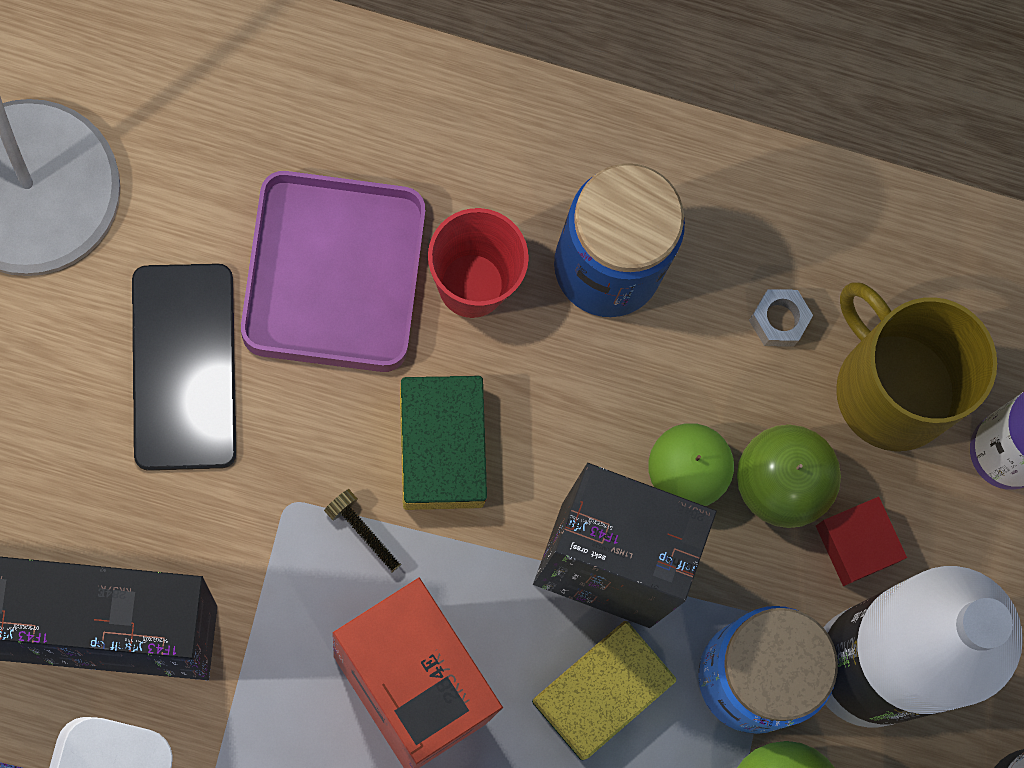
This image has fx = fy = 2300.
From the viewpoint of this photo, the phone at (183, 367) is 1.67 metres away.
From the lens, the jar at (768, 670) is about 1.55 metres away.
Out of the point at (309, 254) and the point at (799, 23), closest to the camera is the point at (309, 254).
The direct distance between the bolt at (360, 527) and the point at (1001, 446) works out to 0.46 metres.
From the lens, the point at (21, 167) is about 1.63 metres away.
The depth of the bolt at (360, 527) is 1.65 metres.
